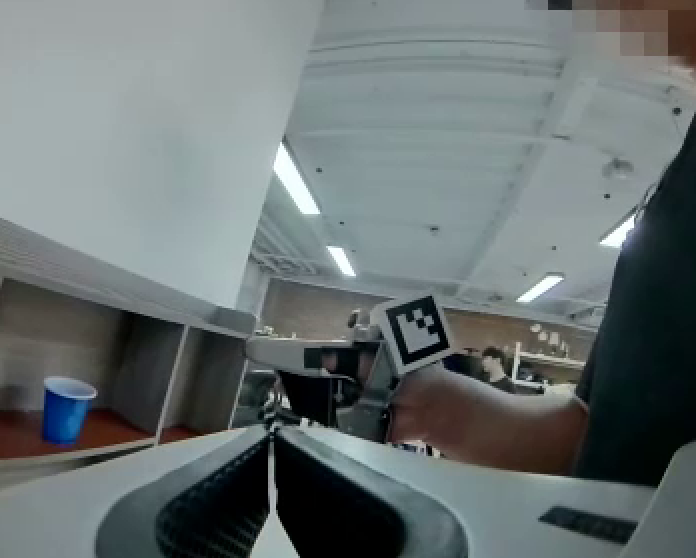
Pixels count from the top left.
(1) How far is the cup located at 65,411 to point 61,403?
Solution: Around 1.2 centimeters.
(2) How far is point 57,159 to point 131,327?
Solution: Around 32.7 centimeters.
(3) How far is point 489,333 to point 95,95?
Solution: Around 561.7 centimeters.
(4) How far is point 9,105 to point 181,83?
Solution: Around 35.8 centimeters.
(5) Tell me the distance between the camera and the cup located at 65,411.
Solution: Around 25.3 centimeters.
